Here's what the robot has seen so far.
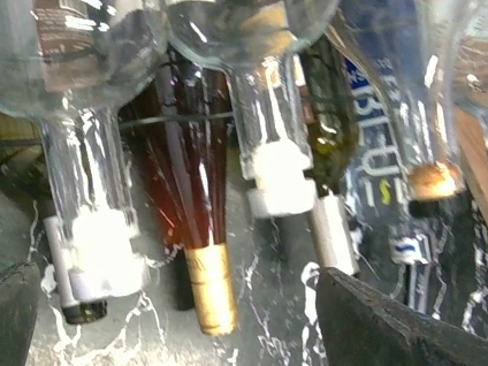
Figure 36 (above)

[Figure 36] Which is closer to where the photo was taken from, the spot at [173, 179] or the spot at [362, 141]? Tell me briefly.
Looks like the spot at [173, 179].
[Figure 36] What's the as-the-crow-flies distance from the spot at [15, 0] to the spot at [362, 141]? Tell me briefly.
I get 29.5 cm.
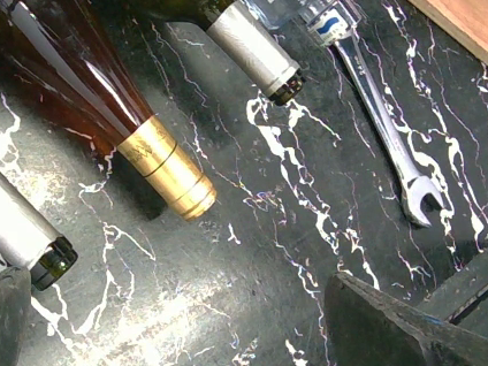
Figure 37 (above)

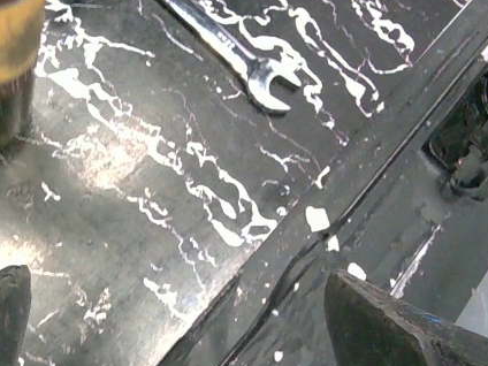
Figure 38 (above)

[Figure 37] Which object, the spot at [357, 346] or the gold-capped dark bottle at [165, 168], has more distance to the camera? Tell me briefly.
The gold-capped dark bottle at [165, 168], by depth.
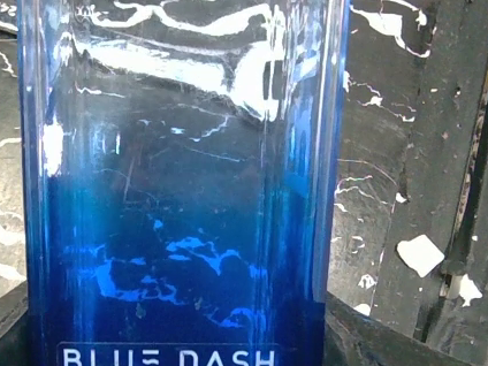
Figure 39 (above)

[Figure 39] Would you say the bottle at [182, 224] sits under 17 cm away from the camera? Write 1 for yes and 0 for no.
1
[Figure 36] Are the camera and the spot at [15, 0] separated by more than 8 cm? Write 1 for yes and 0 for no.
1
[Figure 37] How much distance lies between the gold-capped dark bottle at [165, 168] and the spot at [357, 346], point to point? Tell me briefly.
They're about 18.6 cm apart.
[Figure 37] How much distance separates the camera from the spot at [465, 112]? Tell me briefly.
It's roughly 52.5 cm from the lens.
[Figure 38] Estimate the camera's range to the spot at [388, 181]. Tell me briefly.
Its depth is about 43.4 cm.
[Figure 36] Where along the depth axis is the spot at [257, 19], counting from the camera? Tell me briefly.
The depth is 22.6 cm.
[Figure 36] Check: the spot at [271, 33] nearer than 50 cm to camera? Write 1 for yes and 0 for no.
1
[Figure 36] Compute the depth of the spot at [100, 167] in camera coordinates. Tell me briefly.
Maybe 19.8 cm.
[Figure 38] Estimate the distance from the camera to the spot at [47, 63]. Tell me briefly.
Approximately 35.2 cm.
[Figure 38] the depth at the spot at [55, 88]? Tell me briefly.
About 34.8 cm from the camera.
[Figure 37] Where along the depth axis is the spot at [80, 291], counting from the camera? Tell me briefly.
29.2 cm or so.
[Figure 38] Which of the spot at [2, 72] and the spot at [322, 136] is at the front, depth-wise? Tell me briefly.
The spot at [2, 72] is nearer the lens.
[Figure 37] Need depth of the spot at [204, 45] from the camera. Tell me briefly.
Estimated at 37.9 cm.
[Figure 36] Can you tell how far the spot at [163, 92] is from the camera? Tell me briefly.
The depth is 32.3 cm.
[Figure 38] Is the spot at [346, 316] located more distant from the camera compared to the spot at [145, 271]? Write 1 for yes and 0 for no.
0
